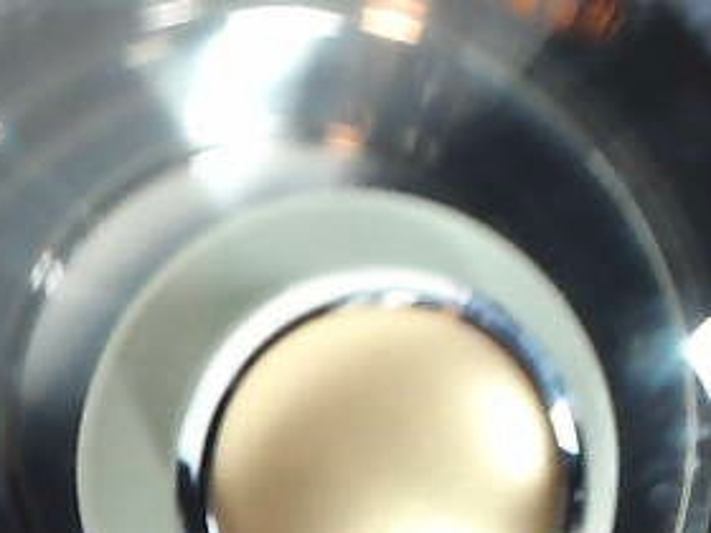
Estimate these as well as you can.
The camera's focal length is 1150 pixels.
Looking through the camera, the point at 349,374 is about 129 millimetres away.
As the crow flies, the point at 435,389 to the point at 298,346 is 16 millimetres.
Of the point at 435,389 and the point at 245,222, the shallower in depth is the point at 435,389.
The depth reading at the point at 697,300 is 269 millimetres.
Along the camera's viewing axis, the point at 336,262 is 152 millimetres out.
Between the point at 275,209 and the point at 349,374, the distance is 36 millimetres.
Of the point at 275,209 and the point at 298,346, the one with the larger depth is the point at 275,209.
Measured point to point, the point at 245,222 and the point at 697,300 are 147 millimetres apart.
